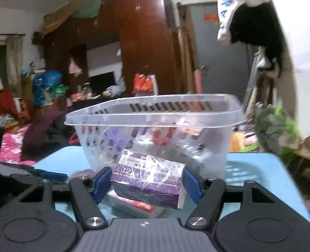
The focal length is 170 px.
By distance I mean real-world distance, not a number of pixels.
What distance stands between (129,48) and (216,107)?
2.36 metres

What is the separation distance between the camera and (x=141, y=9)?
2120 millimetres

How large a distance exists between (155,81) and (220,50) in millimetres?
1073

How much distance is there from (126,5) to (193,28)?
3.504 ft

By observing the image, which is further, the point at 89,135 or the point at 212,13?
the point at 212,13

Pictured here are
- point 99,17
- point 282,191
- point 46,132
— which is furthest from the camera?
point 99,17

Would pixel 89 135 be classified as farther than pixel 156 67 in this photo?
No

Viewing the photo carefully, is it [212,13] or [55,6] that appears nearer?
[212,13]

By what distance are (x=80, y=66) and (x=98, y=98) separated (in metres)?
0.86

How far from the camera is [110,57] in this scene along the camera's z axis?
9.926 feet

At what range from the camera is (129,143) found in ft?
0.81

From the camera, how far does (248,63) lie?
2189mm

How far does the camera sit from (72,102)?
2.95 m

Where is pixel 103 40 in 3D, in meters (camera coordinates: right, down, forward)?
(-0.889, -1.495, 2.687)

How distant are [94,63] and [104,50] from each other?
0.36 meters

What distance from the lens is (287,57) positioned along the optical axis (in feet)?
2.71

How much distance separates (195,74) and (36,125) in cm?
221.9

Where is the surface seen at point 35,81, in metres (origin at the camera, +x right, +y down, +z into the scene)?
(-2.308, -0.883, 2.721)

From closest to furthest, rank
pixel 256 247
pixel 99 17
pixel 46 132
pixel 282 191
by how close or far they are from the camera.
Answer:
1. pixel 256 247
2. pixel 282 191
3. pixel 46 132
4. pixel 99 17

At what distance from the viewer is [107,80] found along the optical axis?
9.548 feet

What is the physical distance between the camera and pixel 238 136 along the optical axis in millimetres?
1017

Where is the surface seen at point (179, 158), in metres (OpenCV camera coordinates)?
(0.033, 0.043, 0.228)

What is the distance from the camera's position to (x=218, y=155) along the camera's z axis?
0.22 metres
